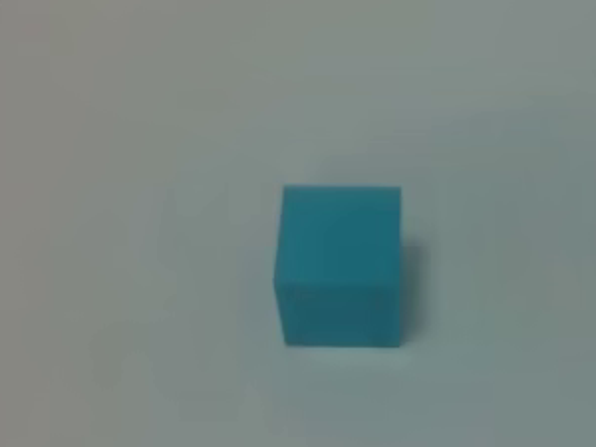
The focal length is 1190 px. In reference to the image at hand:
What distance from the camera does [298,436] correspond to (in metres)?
0.368

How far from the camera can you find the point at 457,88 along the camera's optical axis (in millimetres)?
467

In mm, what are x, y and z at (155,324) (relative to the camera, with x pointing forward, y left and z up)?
(403, 47, -34)

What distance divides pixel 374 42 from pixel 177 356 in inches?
6.58

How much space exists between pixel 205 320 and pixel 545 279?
0.377 feet

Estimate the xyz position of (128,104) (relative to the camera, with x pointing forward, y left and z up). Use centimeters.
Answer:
(47.9, 6.5, 4.6)

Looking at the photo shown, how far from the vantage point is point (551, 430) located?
0.359 meters

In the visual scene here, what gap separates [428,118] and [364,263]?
116 millimetres

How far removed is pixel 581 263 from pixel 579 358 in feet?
0.133

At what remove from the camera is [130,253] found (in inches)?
16.78

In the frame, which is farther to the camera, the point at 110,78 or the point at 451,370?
the point at 110,78

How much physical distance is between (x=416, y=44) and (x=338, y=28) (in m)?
0.034

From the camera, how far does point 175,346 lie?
1.301 ft

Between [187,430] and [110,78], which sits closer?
[187,430]

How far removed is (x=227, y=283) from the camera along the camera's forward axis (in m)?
0.412

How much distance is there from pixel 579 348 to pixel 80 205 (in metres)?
0.187

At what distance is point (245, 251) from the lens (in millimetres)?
421

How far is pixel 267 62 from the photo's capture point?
48.8 centimetres

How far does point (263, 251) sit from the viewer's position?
16.56 inches

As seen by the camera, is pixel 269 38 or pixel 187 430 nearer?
pixel 187 430

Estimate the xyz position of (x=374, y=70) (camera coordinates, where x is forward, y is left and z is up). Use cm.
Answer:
(47.9, -3.0, 6.1)
